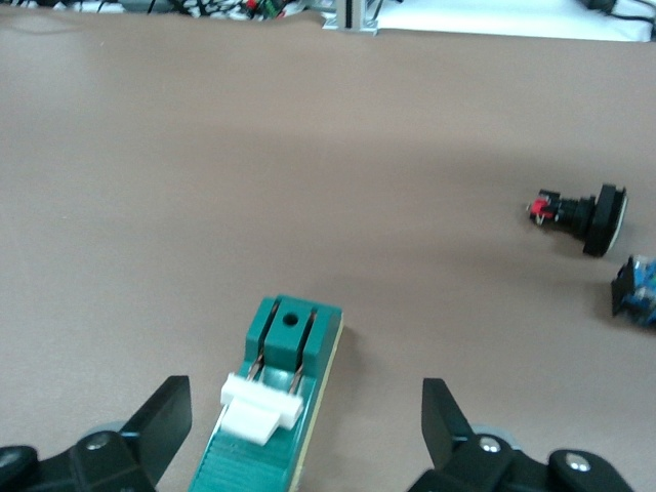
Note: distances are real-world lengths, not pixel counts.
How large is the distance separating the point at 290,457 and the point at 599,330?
21.7 cm

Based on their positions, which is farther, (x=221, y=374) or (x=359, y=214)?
(x=359, y=214)

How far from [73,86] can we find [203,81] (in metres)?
0.17

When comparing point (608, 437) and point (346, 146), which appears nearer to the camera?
point (608, 437)

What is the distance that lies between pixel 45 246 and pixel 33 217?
0.140 feet

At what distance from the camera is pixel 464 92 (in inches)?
18.58

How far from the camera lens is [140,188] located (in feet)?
1.20

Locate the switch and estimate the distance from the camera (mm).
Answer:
(251, 412), 183 mm

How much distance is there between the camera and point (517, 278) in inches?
11.50

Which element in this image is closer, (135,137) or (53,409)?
(53,409)

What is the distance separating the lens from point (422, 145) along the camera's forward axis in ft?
1.32

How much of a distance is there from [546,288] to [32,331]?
1.186ft

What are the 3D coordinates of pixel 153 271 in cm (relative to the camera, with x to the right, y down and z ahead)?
(-13.6, 1.6, 30.2)

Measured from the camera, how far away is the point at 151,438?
4.68 inches

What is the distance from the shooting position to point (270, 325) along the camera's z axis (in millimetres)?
220

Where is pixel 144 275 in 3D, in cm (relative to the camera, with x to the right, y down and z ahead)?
(-14.2, 1.9, 30.0)

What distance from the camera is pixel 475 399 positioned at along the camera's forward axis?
23.4cm

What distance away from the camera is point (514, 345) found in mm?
257
